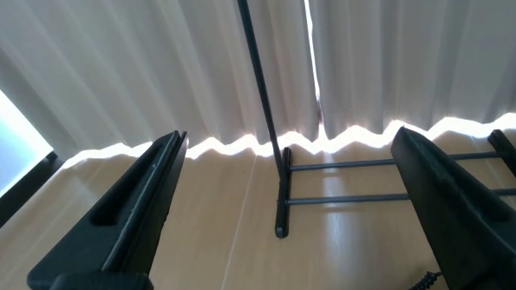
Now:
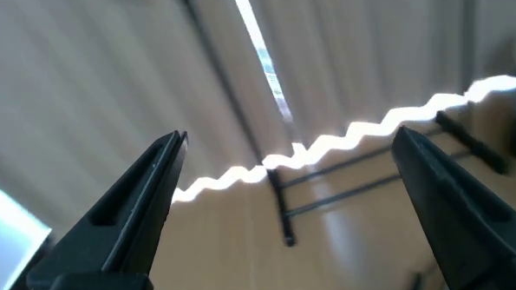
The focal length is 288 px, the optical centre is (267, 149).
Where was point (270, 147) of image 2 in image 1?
[292, 124]
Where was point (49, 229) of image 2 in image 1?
[51, 148]
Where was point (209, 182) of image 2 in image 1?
[217, 144]
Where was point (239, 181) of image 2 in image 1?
[249, 149]
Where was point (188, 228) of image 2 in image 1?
[183, 186]
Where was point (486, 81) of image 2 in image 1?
out of view
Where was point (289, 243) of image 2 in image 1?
[280, 235]
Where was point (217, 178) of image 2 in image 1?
[226, 143]
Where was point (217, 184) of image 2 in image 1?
[224, 149]
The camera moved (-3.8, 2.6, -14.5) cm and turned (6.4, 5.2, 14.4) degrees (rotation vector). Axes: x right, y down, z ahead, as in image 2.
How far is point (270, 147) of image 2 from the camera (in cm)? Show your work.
Match in image 1: (292, 124)
Lens distortion: small
Corrected for the turn = (292, 124) rotated by (-6.4, -5.2, -14.4) degrees = (263, 154)
Parallax in x = 263 - 270 = -7 px, too small to triangulate
Depth ≈ 136.0 cm
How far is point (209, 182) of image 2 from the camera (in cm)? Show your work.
Match in image 1: (217, 144)
Lens distortion: small
Corrected for the turn = (217, 144) rotated by (-6.4, -5.2, -14.4) degrees = (194, 192)
Parallax in x = 194 - 209 = -15 px
Pixels from centre = 194 - 267 = -73 px
Depth = (focal length × move right - pixels from centre × move ahead) / parallax = (288 × (-3.8) - (-73) × (-14.5)) / (-15) = (-1094.4 - 1058.5) / (-15) = -2152.9 / (-15) = 143.5 cm
